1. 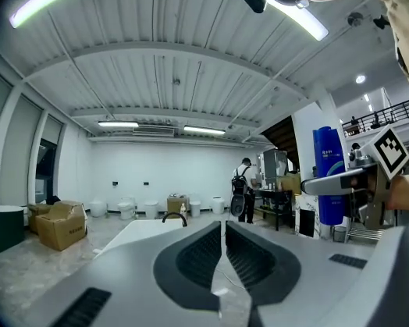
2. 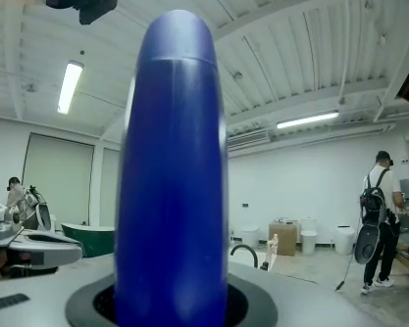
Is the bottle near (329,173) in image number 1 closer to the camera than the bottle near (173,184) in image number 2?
Nope.
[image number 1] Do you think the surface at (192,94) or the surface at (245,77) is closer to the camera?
The surface at (245,77).
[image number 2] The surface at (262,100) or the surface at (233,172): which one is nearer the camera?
The surface at (262,100).
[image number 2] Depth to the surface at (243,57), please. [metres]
Roughly 1.76 m.
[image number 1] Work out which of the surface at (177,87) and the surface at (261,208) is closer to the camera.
The surface at (177,87).
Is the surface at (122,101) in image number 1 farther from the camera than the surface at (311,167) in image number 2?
Nope.
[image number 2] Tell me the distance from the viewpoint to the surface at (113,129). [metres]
Roughly 2.98 m.
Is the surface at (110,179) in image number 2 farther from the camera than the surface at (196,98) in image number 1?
Yep.
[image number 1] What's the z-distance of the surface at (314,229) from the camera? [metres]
Roughly 1.10 m.
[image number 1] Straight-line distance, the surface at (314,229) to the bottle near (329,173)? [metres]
Roughly 1.90 m.
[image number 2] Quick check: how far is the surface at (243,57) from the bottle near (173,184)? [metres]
Roughly 2.27 m.
